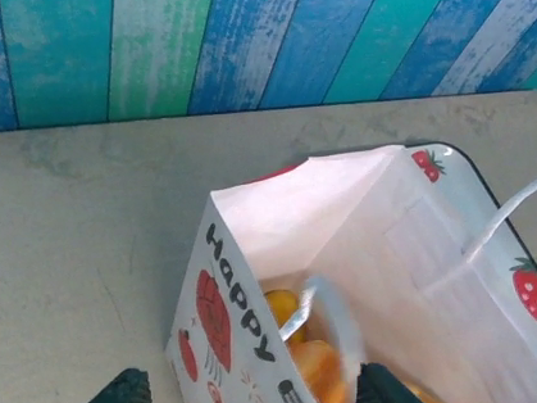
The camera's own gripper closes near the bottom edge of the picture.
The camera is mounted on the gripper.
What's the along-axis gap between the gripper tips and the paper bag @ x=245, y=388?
109 mm
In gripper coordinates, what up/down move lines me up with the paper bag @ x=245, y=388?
Down: 112 mm
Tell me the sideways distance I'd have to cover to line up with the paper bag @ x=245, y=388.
Left: 3 mm
